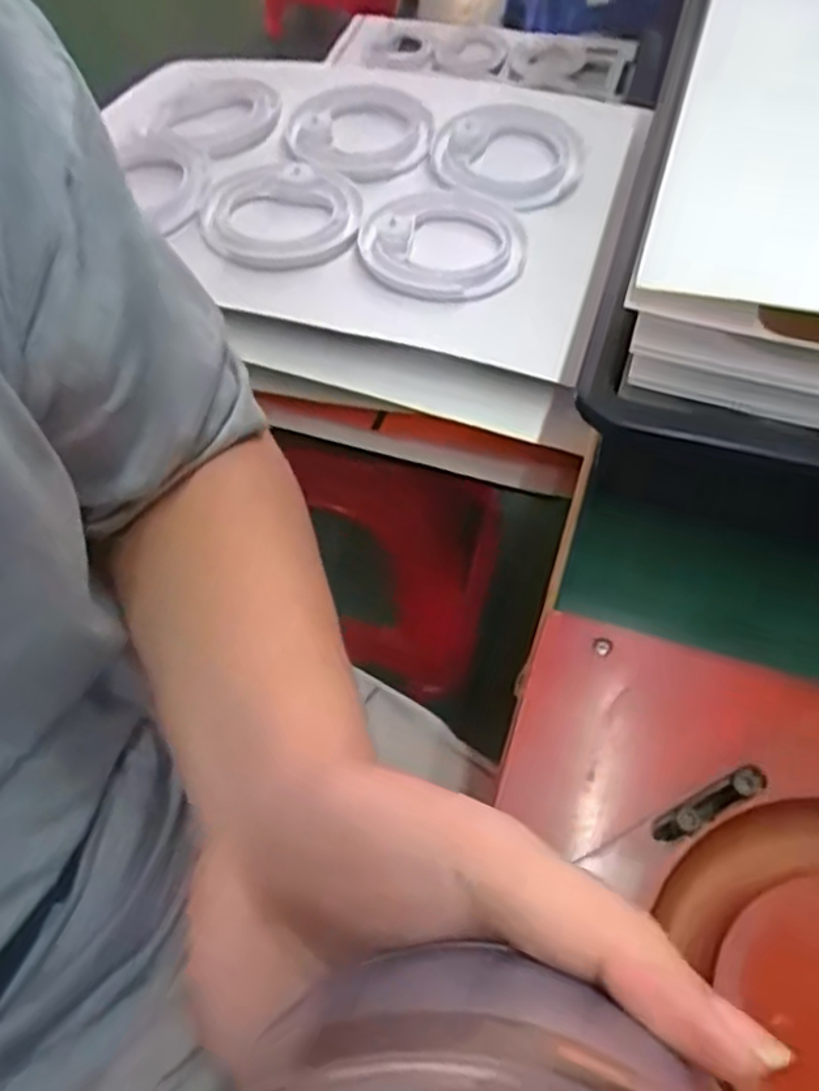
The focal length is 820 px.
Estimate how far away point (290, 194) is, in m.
0.670
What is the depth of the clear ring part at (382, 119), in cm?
75.5
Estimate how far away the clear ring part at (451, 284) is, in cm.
65.8
